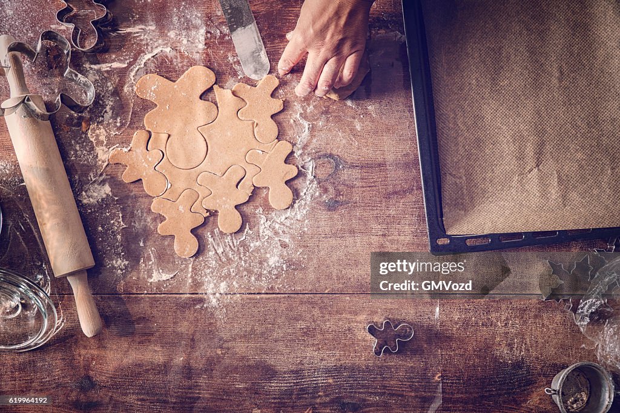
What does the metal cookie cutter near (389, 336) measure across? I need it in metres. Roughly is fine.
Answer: 0.04
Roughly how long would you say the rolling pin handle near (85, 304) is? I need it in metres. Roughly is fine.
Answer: 0.08
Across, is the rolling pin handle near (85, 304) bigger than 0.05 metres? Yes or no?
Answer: No.
